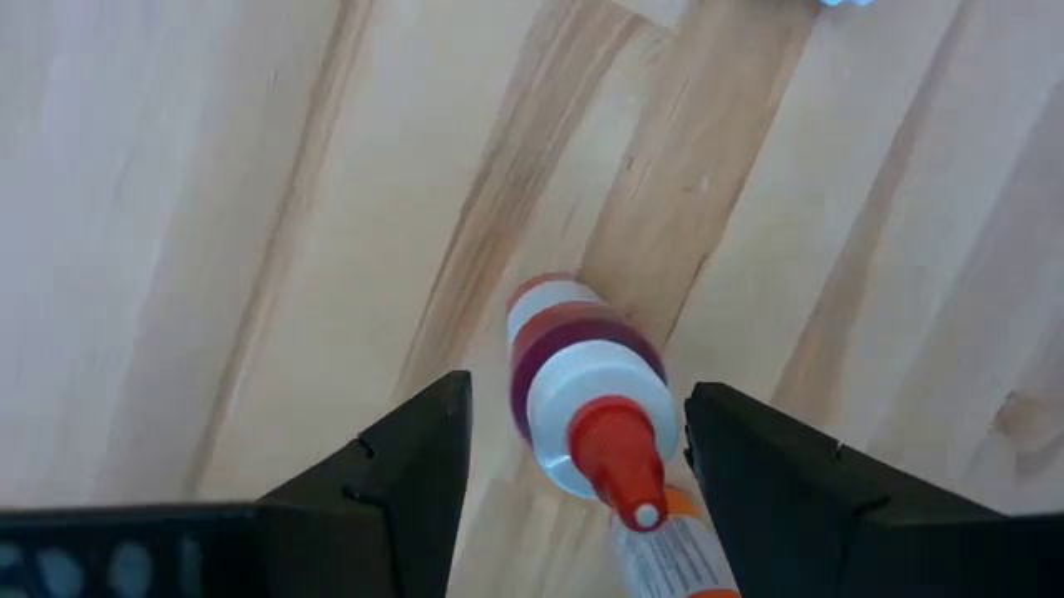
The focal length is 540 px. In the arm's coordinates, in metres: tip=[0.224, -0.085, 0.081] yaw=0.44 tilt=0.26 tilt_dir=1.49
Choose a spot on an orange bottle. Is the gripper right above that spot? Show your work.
Orange bottle: pixel (670, 557)
Spot straight below the gripper: (586, 397)
Error right in the picture ≈ 0.037 m
Error up in the picture ≈ -0.068 m
Picture right, in the arm's axes = (cos(yaw), sin(yaw)) = (cos(0.44), sin(0.44)) = (0.905, 0.426)
Picture up, in the arm's axes = (-sin(yaw), cos(yaw)) = (-0.426, 0.905)
Move = error right × picture right + error up × picture up = 0.037 × (0.905, 0.426) + (-0.068) × (-0.426, 0.905) = (0.062, -0.046) m
New position = tip + move = (0.224, -0.085) + (0.062, -0.046) = (0.286, -0.131) m
Length of the move = √(0.062² + (-0.046)²) = 0.077 m
Lined up (within 0.02 m)? 0.077 ≥ 0.02, so no
